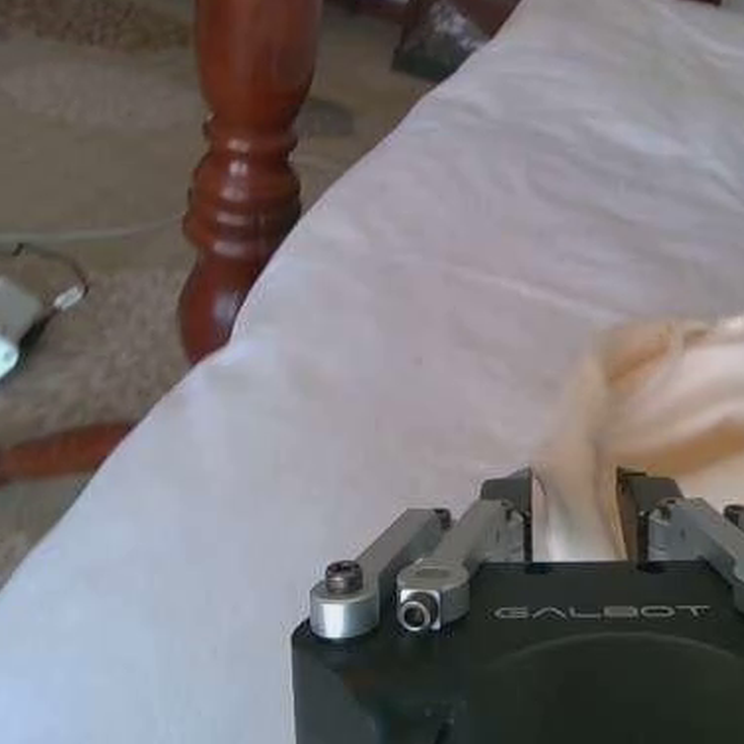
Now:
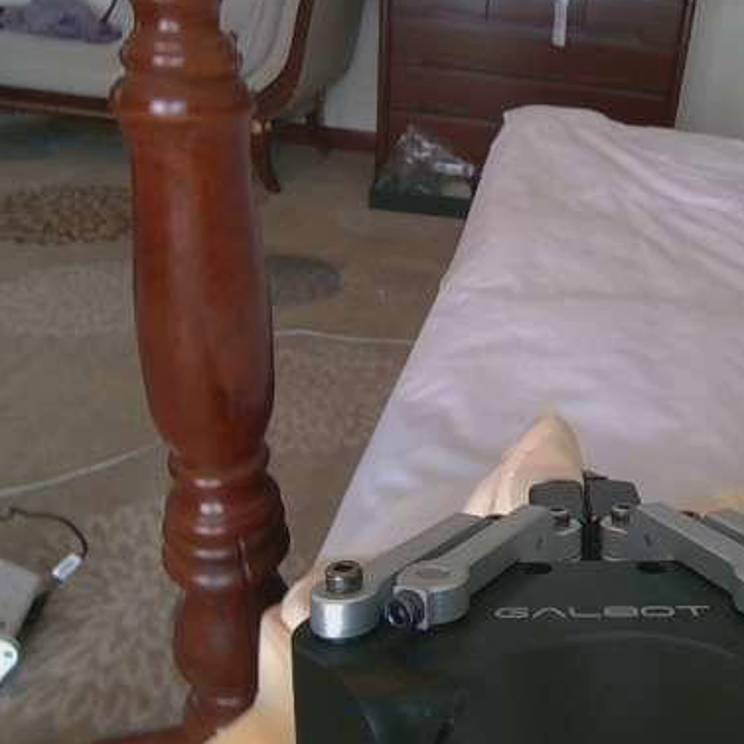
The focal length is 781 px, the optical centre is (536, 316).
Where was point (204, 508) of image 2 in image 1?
[232, 169]
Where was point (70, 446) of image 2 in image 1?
[76, 213]
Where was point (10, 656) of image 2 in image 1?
[10, 358]
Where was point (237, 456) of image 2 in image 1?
[270, 126]
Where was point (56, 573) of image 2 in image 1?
[57, 303]
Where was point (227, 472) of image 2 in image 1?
[258, 140]
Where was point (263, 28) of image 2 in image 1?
out of view
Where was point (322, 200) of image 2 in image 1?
[345, 54]
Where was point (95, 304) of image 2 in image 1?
[111, 101]
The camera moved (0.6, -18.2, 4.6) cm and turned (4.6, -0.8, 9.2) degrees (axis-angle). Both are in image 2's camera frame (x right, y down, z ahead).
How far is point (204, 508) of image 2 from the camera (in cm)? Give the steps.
Same point in image 1: (232, 169)
Lens distortion: small
With the camera's turn undone = (232, 169) rotated by (-4.6, 0.8, -9.2) degrees = (233, 282)
Shift in y = 282 − 508 = -226 px
Pixels from centre = 282 − 316 = -34 px
Depth = (focal length × move down − pixels from centre × move ahead) ÷ shift = (781 × (-18.2) − (-34) × 4.6) ÷ (-226) = (-14214.2 − (-156.4)) ÷ (-226) = -14057.8 ÷ (-226) = 62.2 cm
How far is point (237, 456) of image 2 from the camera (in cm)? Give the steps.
Same point in image 1: (270, 126)
Lens distortion: small
With the camera's turn undone = (270, 126) rotated by (-4.6, 0.8, -9.2) degrees = (264, 235)
Shift in y = 235 − 456 = -221 px
Pixels from centre = 235 − 316 = -81 px
Depth = (focal length × move down − pixels from centre × move ahead) ÷ shift = (781 × (-18.2) − (-81) × 4.6) ÷ (-221) = (-14214.2 − (-372.6)) ÷ (-221) = -13841.6 ÷ (-221) = 62.6 cm
